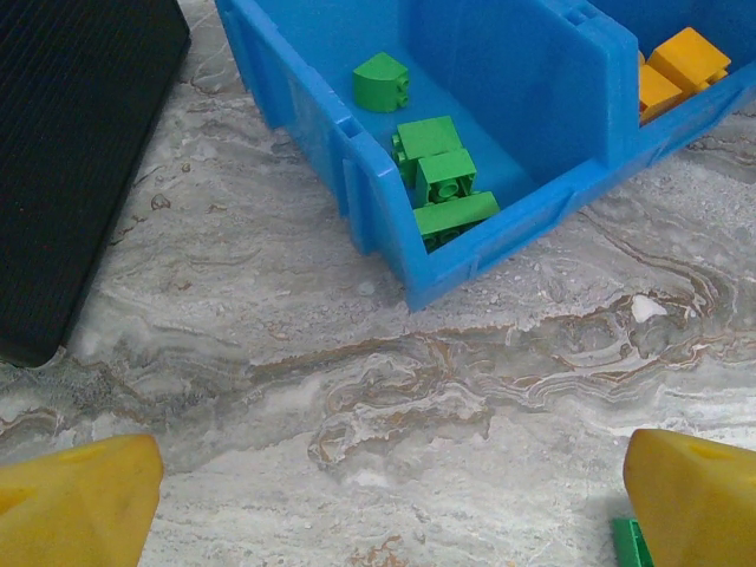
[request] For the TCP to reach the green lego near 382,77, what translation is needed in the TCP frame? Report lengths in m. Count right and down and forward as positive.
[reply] -0.006, -0.063, +0.305
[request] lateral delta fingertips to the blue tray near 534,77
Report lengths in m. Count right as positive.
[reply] +0.091
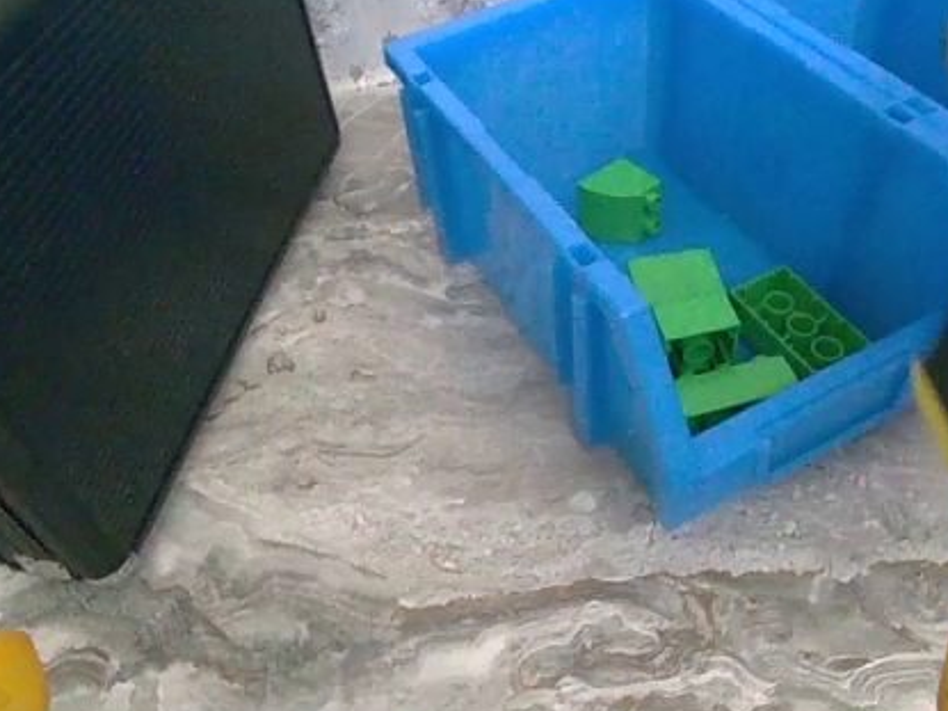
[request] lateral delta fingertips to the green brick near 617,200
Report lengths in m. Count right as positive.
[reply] +0.066
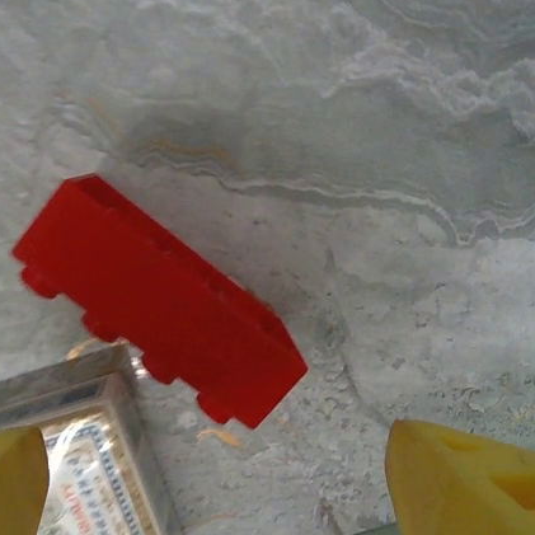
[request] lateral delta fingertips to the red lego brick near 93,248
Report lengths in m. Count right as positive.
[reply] -0.025
